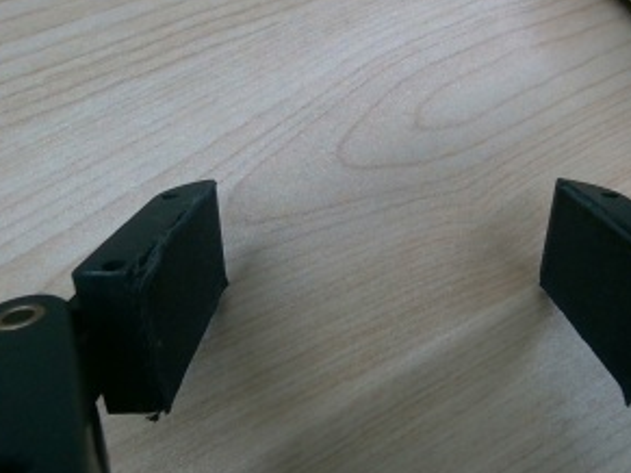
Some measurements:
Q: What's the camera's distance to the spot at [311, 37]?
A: about 12.5 cm
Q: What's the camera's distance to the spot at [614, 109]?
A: about 11.2 cm
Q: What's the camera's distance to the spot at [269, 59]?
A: about 12.4 cm
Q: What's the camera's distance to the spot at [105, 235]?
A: about 11.3 cm
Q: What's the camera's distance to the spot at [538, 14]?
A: about 12.2 cm
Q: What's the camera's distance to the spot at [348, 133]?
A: about 11.6 cm
